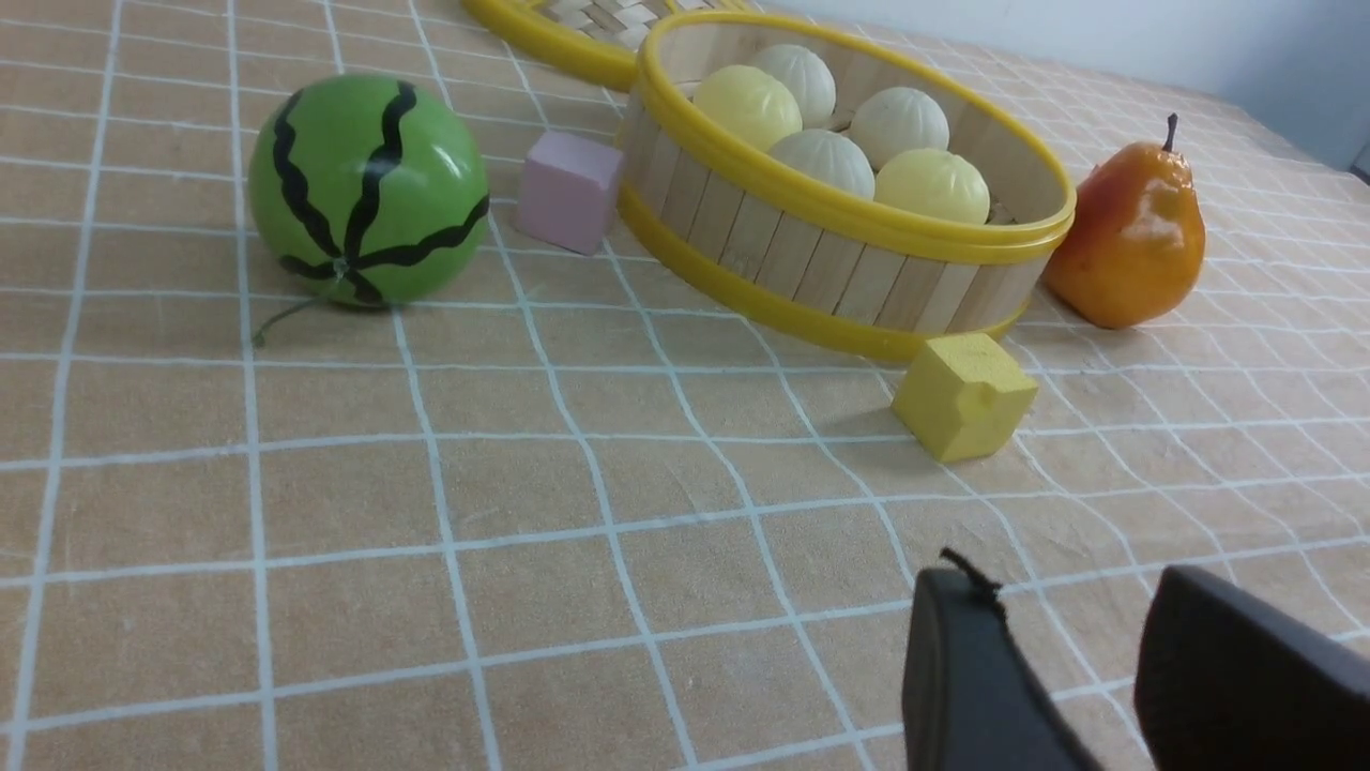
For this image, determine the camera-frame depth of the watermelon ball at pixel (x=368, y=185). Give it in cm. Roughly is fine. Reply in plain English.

The watermelon ball at pixel (x=368, y=185) appears at a camera distance of 29 centimetres.

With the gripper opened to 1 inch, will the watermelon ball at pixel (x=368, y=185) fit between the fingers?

No.

